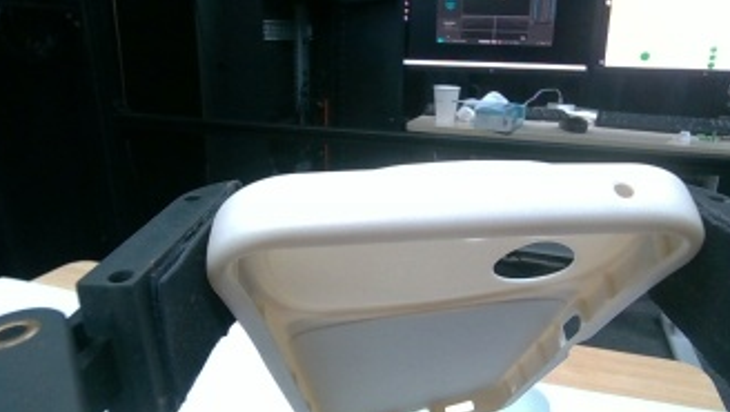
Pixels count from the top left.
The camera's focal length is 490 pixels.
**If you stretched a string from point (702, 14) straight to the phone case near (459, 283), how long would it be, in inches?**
Measured in 3D, the distance from point (702, 14) to the phone case near (459, 283) is 61.8 in.

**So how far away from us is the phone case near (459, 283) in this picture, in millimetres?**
From the lens, the phone case near (459, 283) is about 94 mm away.

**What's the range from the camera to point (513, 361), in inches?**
The camera sees point (513, 361) at a depth of 6.1 in.

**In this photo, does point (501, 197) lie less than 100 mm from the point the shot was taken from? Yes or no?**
yes

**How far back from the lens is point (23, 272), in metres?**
The estimated depth of point (23, 272) from the camera is 1.457 m.

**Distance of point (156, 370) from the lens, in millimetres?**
Seen from the camera, point (156, 370) lies at a depth of 74 mm.

